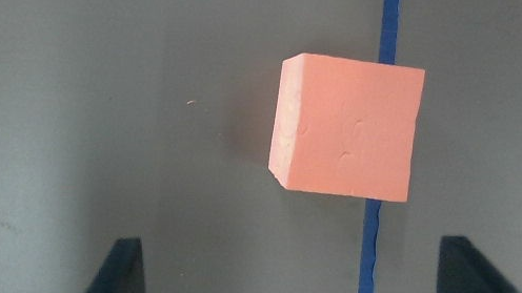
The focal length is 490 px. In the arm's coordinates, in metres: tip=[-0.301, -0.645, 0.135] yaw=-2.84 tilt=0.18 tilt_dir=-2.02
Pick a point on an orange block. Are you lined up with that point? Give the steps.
Orange block: at (346, 112)
Where the gripper would land: (252, 182)
Error right in the image ≈ 0.037 m
Error up in the image ≈ 0.042 m
Image right, in the arm's axes = (cos(yaw), sin(yaw)) = (cos(-2.84), sin(-2.84)) = (-0.955, -0.297)
Image up, in the arm's axes = (-sin(yaw), cos(yaw)) = (0.297, -0.955)
Move = error right · image right + error up · image up = 0.037 · (-0.955, -0.297) + 0.042 · (0.297, -0.955) = (-0.023, -0.051) m
New position = tip + move = (-0.301, -0.645) + (-0.023, -0.051) = (-0.324, -0.696) m
Distance to move = √((-0.023)² + (-0.051)²) = 0.056 m
Lined up (within 0.02 m)? 0.056 ≥ 0.02, so no
